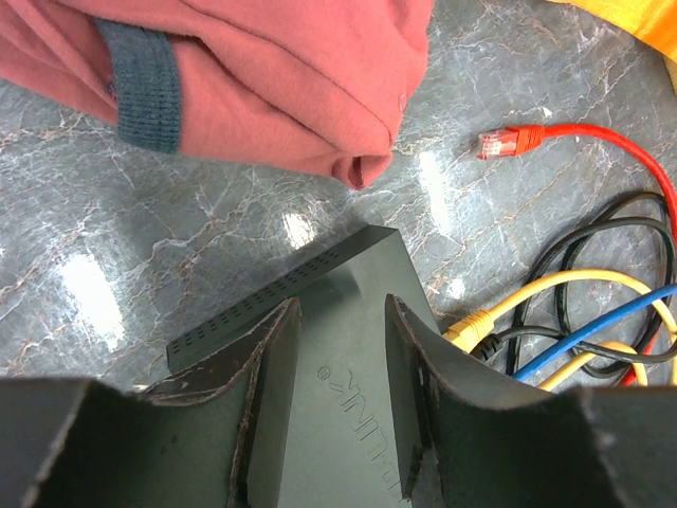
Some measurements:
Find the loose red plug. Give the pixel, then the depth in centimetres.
(x=508, y=141), 20.0 centimeters
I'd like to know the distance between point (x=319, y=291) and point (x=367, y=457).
7.8 centimeters
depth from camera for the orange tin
I can't find the orange tin in this picture.
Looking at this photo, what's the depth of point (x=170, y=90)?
11.6 centimeters
